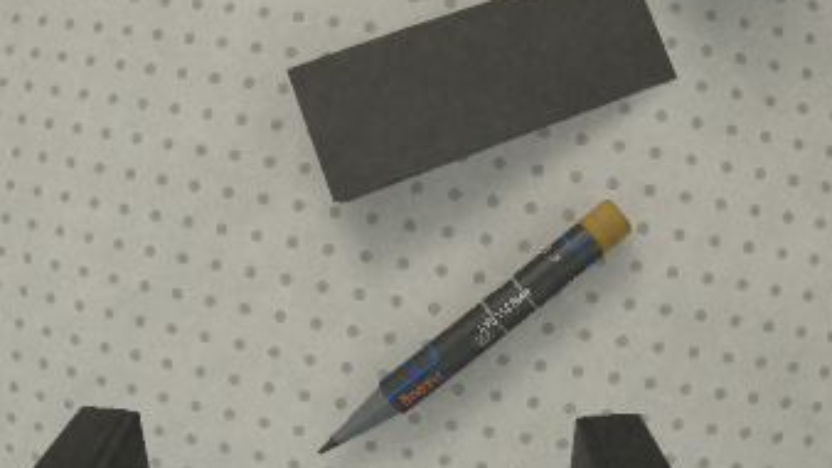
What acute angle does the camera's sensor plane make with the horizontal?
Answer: 5°.
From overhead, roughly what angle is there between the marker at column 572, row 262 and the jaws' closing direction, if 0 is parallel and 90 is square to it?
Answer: 39°.
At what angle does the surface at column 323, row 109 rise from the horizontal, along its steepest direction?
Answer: 9°.
